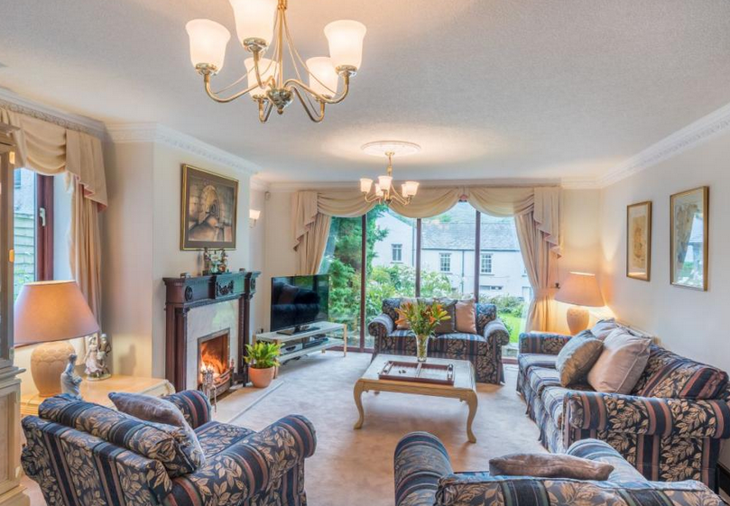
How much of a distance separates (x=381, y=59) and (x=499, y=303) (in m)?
4.56

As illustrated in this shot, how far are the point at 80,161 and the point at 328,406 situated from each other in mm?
2992

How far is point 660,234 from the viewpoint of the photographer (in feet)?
12.4

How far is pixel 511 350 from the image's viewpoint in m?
5.92

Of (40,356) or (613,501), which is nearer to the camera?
(613,501)

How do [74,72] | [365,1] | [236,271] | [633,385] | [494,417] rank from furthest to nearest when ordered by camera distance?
[236,271], [494,417], [633,385], [74,72], [365,1]

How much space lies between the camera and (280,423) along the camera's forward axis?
2.21 meters

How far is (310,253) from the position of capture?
632cm

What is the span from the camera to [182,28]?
6.11ft

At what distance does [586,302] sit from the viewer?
488 cm

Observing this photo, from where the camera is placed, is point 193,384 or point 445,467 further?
point 193,384

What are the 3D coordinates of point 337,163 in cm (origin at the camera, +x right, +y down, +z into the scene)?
(-33, -103, 487)

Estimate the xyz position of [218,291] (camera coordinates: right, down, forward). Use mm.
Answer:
(-1464, 388, 4201)

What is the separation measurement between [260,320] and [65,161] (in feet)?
12.1

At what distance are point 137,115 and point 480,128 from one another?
2639mm

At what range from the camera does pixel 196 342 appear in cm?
397

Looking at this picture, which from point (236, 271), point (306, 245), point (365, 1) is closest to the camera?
point (365, 1)

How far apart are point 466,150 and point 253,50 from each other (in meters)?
3.14

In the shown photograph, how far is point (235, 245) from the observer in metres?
4.69

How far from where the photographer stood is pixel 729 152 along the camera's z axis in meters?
2.87

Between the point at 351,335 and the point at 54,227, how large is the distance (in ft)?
13.4

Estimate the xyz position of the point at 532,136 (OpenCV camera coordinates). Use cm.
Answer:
(142, -99, 358)

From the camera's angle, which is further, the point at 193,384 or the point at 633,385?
the point at 193,384
